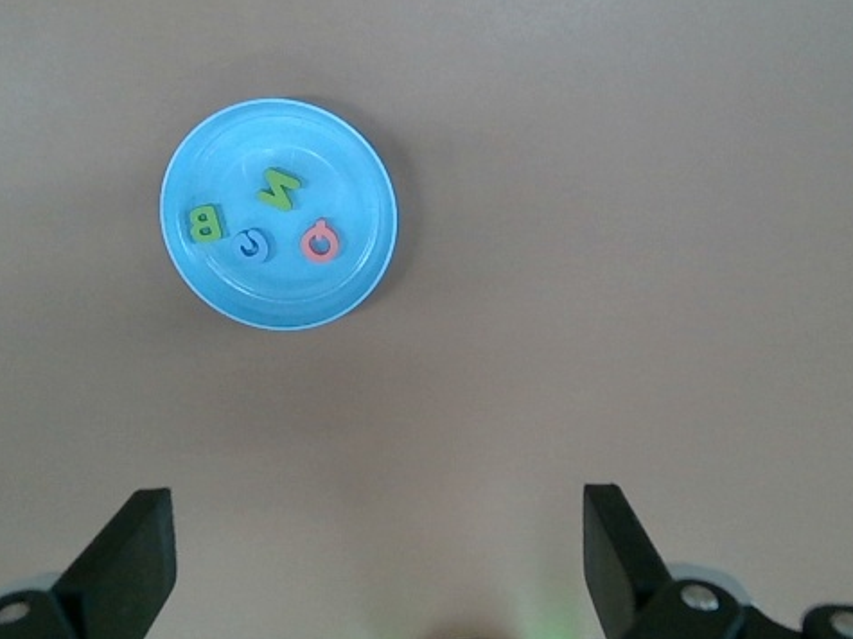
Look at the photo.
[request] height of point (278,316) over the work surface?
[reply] 1.9cm
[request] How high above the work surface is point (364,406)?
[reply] 0.0cm
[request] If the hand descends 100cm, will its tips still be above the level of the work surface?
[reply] No
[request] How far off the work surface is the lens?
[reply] 58.6cm
